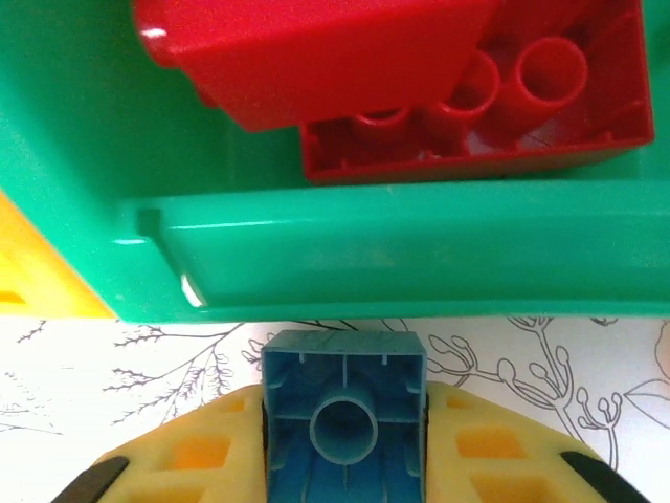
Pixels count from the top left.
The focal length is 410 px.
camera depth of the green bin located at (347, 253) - 6.3 centimeters
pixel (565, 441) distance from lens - 6.5 centimeters
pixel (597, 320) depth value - 9.8 centimeters
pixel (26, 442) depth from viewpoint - 11.3 centimeters
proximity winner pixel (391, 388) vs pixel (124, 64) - Pixel (124, 64)
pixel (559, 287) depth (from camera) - 6.6 centimeters
